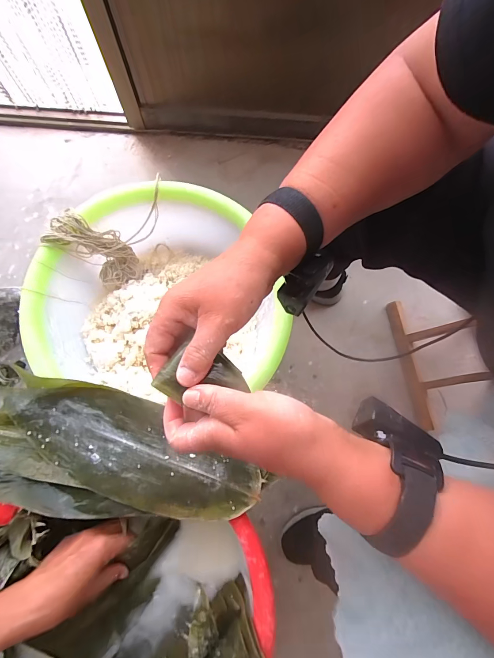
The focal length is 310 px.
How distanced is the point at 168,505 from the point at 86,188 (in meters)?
0.856

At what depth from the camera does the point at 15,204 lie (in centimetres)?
81.7

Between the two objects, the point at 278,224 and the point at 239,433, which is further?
the point at 278,224

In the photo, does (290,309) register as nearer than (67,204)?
Yes

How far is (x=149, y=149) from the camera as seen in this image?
2.836ft

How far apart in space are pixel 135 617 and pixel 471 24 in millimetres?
657

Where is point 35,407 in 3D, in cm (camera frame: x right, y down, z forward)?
(-25.9, 9.6, 37.3)

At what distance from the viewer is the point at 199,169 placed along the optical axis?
2.886 feet

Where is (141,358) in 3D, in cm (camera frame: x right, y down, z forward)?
(-16.7, 4.7, 48.4)

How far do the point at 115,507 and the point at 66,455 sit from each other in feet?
0.289

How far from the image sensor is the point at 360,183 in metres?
0.256

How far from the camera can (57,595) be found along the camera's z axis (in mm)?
309

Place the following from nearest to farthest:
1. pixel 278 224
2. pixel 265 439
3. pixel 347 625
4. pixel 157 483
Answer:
1. pixel 265 439
2. pixel 278 224
3. pixel 347 625
4. pixel 157 483

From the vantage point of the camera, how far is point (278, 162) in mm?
864

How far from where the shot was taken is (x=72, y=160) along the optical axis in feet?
2.799

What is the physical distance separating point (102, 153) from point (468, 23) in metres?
0.909

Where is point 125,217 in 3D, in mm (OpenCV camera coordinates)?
(-190, -174, 477)

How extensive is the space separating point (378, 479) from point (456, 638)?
0.140m

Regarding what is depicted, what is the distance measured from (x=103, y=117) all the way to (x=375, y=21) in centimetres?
71.6

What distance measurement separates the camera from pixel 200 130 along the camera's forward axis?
847 mm

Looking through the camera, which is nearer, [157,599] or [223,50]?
[157,599]

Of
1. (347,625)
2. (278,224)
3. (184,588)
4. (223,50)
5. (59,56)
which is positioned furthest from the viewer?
(223,50)

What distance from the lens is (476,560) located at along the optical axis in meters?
0.184
